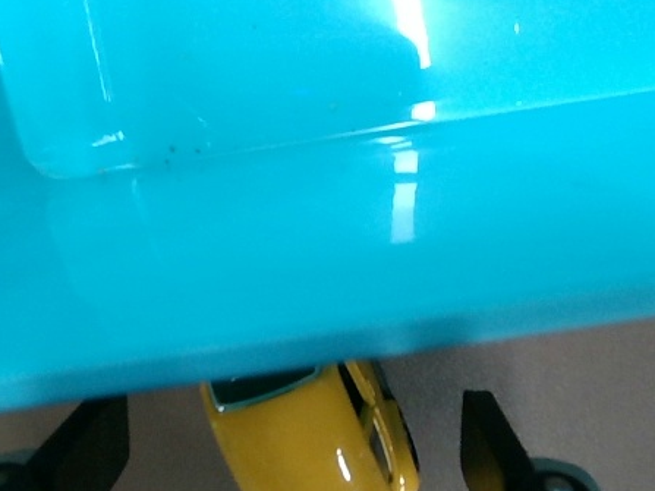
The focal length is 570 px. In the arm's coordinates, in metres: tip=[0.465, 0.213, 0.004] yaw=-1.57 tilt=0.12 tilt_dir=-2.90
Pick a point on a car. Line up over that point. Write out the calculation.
Car: pixel (315, 441)
Where the gripper would land: (295, 421)
Offset right in the image ≈ 0.006 m
Offset up in the image ≈ 0.009 m, after correcting for the viewing angle (in raw pixels, the point is below the landing spot)
Image right, in the arm's axes = (cos(yaw), sin(yaw)) = (cos(-1.57), sin(-1.57)) = (0.001, -1.000)
Image up, in the arm's axes = (-sin(yaw), cos(yaw)) = (1.000, 0.001)
Move = offset right × image right + offset up × image up = 0.006 × (0.001, -1.000) + 0.009 × (1.000, 0.001) = (0.009, -0.006) m
Goal = tip + move = (0.465, 0.213) + (0.009, -0.006) = (0.474, 0.207) m
Distance to move = √(0.009² + (-0.006)²) = 0.011 m
Lined up before the move (within 0.02 m)? 0.011 < 0.02, so yes
